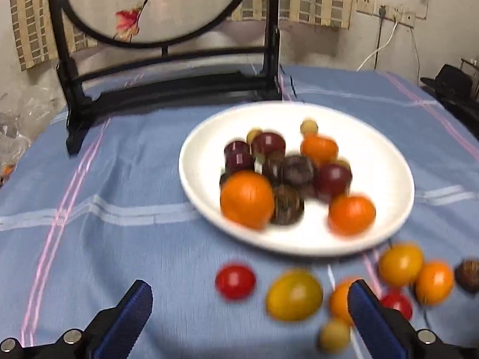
How far should the jaws open to grab the yellow fruit? I need it in cm.
4.0 cm

Give your best guess for how wide the red tomato is. I need it in cm.
2.8 cm

Looking at this photo, is the red tomato or the white plate farther from where the picture was taken?
the white plate

How far does the camera sit from the yellow fruit? I need it in cm.
16.2 cm

